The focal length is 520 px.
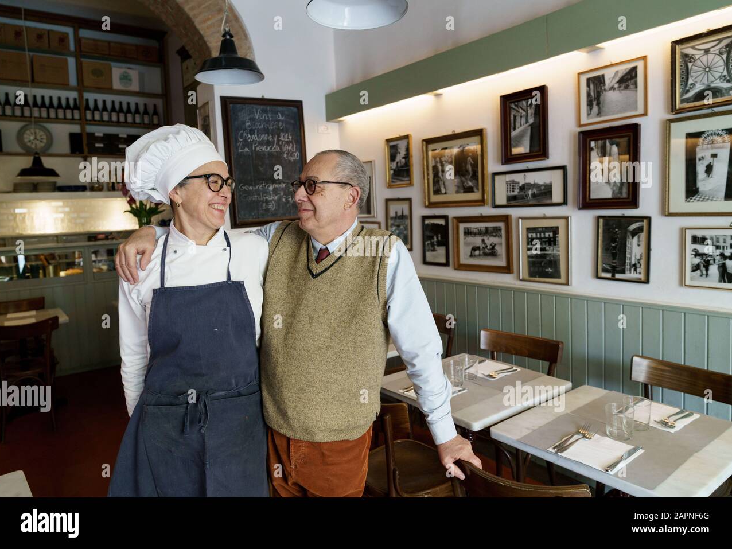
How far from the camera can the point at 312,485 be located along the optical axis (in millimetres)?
1597

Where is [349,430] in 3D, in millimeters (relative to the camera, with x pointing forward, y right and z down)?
(1582, -50, 477)

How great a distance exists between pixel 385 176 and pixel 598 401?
3024mm

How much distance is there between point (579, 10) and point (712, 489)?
8.59 ft

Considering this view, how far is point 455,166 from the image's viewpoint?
4205mm

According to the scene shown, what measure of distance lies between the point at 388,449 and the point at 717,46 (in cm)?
256

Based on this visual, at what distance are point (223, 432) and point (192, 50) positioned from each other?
4.44 m

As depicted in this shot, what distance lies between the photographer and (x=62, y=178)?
7178 millimetres

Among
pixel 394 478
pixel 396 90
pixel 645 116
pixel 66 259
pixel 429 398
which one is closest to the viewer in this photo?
pixel 429 398

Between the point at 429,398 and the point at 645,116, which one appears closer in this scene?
the point at 429,398

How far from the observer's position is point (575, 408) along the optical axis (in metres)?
2.50

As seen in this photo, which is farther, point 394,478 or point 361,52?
point 361,52

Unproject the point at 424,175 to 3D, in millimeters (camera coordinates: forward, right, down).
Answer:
(4486, 509, -859)

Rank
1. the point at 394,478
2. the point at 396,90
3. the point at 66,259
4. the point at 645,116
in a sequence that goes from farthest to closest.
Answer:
the point at 66,259
the point at 396,90
the point at 645,116
the point at 394,478

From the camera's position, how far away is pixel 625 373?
320 cm

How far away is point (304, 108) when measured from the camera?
5.23 meters

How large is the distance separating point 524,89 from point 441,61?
753 millimetres

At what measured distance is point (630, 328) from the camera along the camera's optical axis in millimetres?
3158

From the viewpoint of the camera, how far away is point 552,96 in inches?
136

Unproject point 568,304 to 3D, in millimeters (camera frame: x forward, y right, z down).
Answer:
(3480, 1357, 200)

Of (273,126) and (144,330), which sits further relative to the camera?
(273,126)

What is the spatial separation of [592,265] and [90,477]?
12.6ft

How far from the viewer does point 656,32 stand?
9.37 feet
